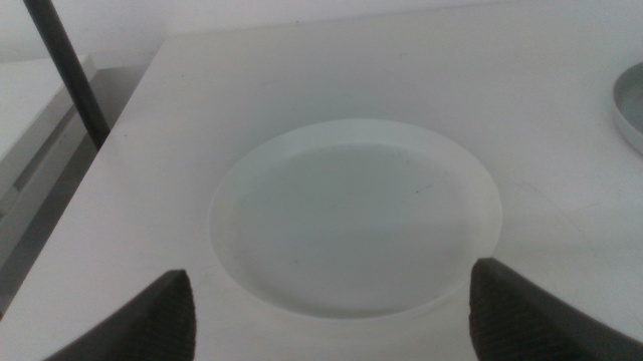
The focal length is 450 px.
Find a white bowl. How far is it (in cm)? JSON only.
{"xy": [357, 217], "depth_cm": 30.6}
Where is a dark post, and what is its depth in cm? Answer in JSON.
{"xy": [67, 69], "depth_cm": 38.7}
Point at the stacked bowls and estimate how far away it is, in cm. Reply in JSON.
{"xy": [631, 99], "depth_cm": 38.6}
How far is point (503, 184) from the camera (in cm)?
32.0
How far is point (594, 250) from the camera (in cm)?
26.6
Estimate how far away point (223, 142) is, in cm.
39.9
